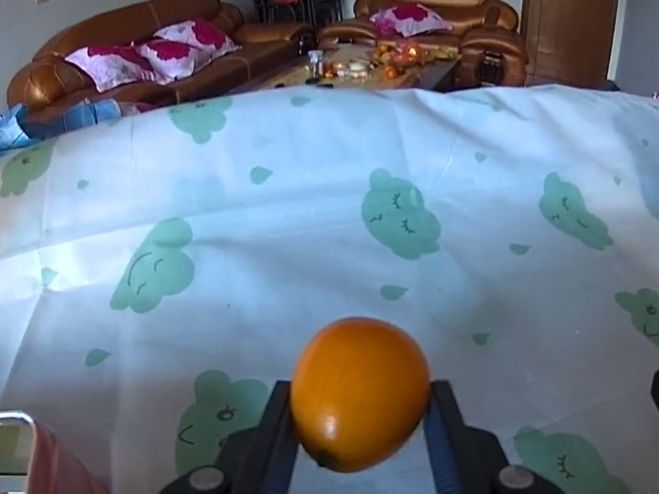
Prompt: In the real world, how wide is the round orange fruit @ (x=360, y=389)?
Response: 3.2 centimetres.

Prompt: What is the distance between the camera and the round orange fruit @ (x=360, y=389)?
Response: 9.8 centimetres.

